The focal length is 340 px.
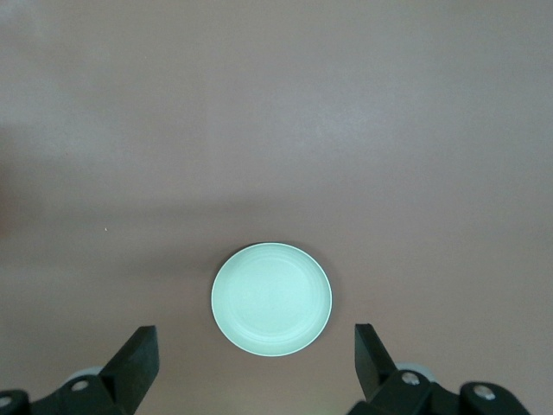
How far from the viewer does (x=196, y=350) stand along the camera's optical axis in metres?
0.665

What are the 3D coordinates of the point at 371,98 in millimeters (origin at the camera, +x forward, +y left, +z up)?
(581, -161, 193)

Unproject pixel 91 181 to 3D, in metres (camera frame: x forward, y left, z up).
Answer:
(0.611, 0.345, 0.051)

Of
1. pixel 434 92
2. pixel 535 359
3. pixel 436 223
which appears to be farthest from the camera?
pixel 535 359

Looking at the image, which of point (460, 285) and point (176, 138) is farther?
point (460, 285)

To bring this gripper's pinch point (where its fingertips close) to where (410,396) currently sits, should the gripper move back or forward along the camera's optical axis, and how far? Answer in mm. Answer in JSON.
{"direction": "back", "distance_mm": 68}

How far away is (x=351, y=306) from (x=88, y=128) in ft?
1.927

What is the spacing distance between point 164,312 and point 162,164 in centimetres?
28.7

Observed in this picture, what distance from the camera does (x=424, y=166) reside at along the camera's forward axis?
1.965ft

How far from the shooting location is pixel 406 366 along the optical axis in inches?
26.05

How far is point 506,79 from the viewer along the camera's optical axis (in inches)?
22.52

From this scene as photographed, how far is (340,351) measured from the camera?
66.1 centimetres

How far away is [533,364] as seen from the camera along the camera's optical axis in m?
0.659

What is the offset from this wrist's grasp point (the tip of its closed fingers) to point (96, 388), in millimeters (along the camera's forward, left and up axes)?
(-61, 46, 4)

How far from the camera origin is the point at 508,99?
57.8 cm

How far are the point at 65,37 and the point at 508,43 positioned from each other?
0.758 metres

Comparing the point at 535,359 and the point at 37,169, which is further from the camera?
the point at 535,359

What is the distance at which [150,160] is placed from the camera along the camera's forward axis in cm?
60.3

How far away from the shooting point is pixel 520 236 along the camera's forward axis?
61.7cm

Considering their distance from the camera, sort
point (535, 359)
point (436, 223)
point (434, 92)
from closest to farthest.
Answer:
point (434, 92)
point (436, 223)
point (535, 359)

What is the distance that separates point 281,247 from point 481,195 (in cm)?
37.9

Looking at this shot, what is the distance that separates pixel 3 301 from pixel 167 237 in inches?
14.00

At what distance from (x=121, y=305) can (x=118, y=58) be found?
0.458 metres

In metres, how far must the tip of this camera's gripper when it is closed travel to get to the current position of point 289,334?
0.518

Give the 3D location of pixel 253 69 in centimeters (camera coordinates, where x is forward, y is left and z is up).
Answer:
(57.5, 4.3, 24.0)

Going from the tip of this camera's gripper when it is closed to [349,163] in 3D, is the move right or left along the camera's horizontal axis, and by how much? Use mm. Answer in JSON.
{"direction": "right", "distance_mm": 138}

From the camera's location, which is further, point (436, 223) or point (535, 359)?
point (535, 359)
